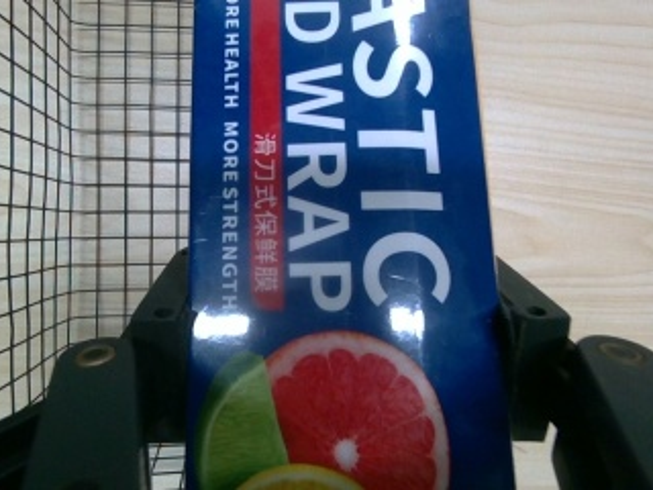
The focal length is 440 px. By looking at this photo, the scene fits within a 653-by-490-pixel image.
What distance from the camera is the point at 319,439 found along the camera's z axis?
0.072 metres

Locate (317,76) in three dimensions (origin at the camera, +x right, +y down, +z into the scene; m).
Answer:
(-0.002, -0.032, 0.084)

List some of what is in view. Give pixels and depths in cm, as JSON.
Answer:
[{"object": "blue plastic wrap box", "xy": [345, 246], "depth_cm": 7.9}]

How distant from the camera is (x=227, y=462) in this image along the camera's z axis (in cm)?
7.0

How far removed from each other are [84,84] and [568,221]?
267 mm

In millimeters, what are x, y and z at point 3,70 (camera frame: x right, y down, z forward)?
(-156, -84, 199)

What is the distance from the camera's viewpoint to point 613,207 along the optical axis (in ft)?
0.868

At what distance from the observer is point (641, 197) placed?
268 mm

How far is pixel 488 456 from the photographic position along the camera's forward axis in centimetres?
7.5

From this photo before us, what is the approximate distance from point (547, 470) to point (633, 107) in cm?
21.2

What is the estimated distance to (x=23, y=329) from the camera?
0.203m

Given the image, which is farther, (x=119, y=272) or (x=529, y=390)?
(x=119, y=272)

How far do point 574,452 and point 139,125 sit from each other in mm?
214

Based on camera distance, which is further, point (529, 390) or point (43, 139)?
point (43, 139)

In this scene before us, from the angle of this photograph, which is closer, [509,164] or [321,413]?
[321,413]

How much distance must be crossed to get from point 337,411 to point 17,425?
0.161ft

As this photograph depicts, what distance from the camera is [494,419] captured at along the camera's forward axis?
77mm

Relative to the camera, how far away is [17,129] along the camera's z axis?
20.0 centimetres
